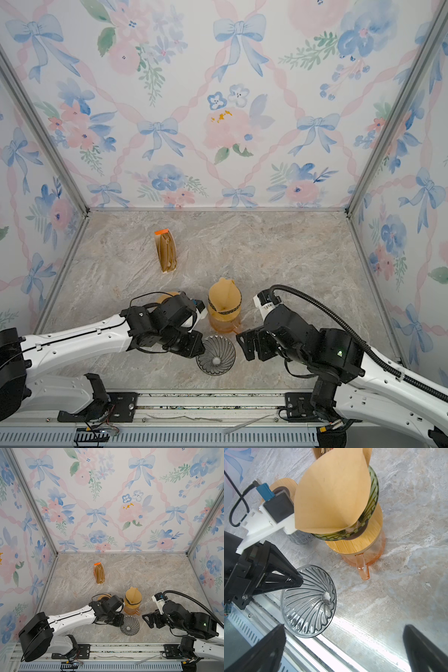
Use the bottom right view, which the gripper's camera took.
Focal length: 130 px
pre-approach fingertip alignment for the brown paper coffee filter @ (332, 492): 1.2 centimetres to the left, then 8.7 centimetres up
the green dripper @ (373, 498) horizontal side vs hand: Right
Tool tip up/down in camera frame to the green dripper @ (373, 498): Up
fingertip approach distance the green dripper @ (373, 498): 7.1 centimetres
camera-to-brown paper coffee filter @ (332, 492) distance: 14.0 centimetres
